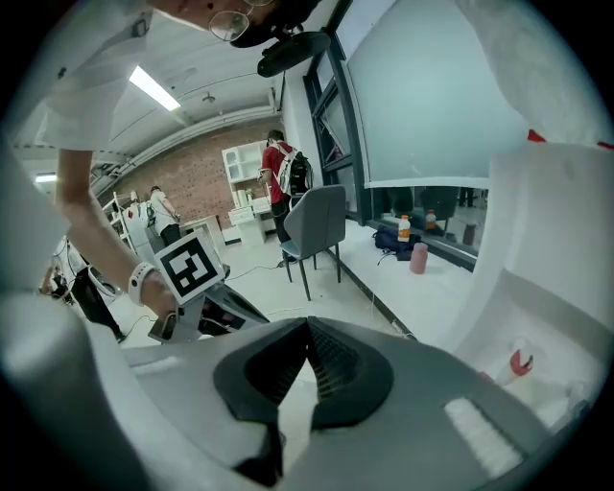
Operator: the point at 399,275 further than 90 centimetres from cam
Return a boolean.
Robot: False
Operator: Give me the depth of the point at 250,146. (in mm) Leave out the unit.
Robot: 2381
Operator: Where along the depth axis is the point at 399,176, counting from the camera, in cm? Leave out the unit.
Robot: 85.1
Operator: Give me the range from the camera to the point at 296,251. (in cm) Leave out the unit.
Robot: 96.0
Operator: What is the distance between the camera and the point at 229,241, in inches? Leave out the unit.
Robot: 121.6
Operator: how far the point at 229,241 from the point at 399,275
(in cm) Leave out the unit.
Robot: 331.0
